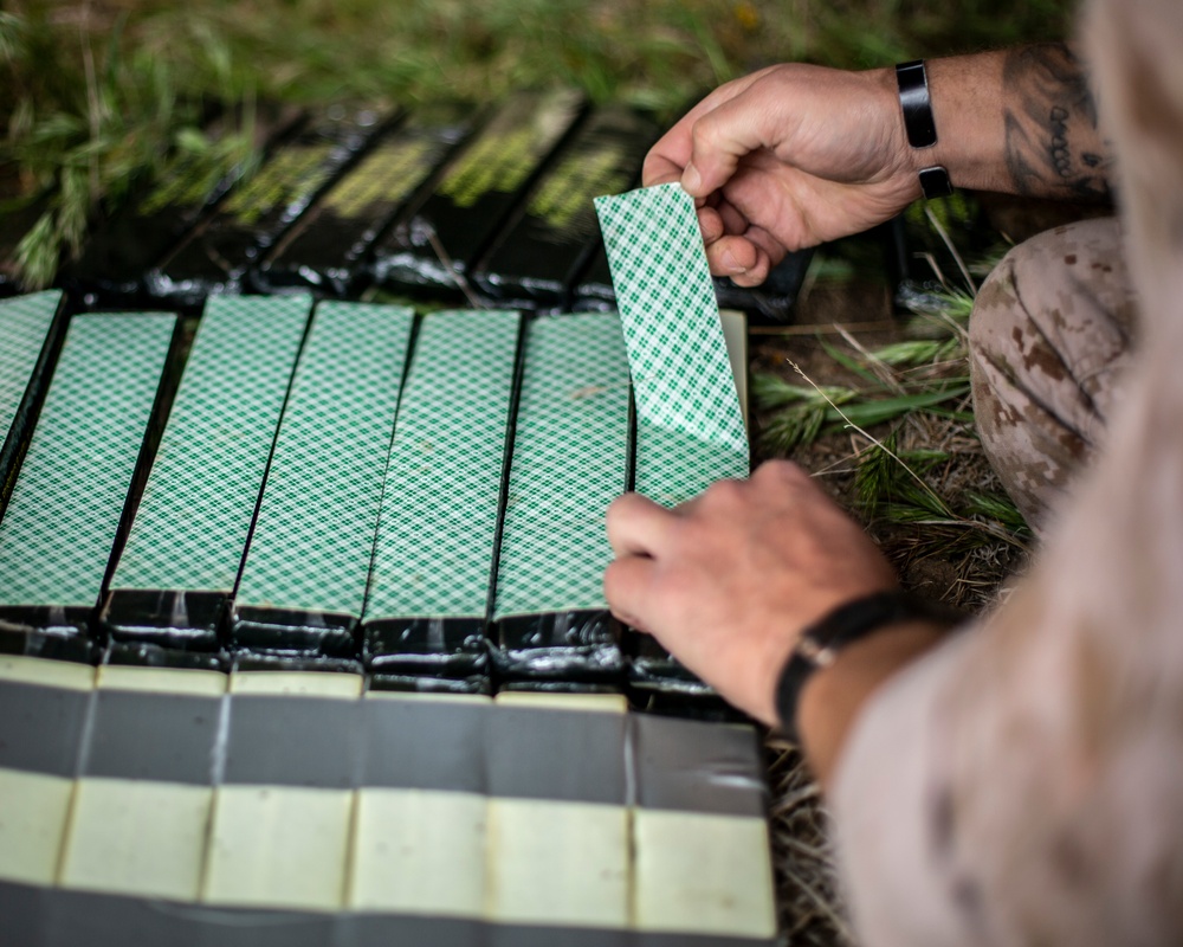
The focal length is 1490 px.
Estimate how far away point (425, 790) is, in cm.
59.7
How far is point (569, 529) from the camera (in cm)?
66.2
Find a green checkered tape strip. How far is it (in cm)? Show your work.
Position in the image: (329, 464)
Opposite edges: (293, 609), (367, 305)
Apparent size = √((367 − 293)² + (609 − 305)²) = 313 px
Actual size ≈ 14.5 cm
Depth = focal length × actual size ÷ apparent size = 1490 × 14.5 ÷ 313 = 69.0 cm
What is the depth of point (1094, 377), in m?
0.59
